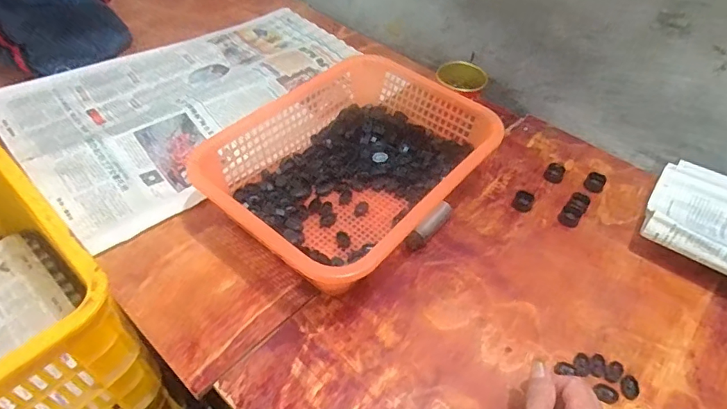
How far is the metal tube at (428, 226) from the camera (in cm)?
58.1
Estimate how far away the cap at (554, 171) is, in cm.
66.6
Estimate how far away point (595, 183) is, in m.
0.65
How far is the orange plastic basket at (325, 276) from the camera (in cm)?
60.3
